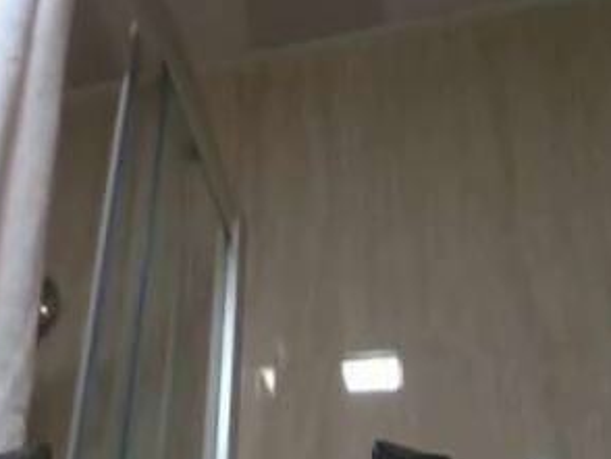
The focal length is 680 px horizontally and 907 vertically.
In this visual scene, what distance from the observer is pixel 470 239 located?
1.312 m

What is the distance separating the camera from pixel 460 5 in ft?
4.997

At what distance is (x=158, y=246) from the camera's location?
97.8 cm

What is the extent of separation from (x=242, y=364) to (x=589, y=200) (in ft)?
2.158

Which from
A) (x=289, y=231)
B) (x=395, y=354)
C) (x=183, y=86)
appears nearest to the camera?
(x=183, y=86)

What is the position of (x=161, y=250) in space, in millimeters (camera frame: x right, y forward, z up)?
(-217, 995, -22)

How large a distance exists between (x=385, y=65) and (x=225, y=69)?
14.37 inches

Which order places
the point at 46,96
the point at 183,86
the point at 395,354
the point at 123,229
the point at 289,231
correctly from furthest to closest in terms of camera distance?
1. the point at 289,231
2. the point at 395,354
3. the point at 183,86
4. the point at 123,229
5. the point at 46,96

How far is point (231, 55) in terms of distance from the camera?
1.580 meters

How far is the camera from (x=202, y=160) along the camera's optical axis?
47.69 inches

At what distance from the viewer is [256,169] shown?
1.465 metres

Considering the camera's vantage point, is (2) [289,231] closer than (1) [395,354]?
No

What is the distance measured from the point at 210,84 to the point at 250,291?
0.448 metres

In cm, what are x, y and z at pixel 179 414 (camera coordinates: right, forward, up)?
(-21.1, 111.6, -23.2)

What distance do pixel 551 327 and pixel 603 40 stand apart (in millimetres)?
503

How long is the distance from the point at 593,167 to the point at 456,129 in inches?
9.60

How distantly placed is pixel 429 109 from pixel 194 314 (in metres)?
0.586

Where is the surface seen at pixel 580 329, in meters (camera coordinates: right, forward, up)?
(0.443, 1.212, -0.123)

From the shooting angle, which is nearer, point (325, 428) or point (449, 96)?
point (325, 428)

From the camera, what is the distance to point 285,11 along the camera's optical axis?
1503mm

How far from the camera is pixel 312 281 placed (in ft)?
4.349

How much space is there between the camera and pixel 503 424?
1160 millimetres
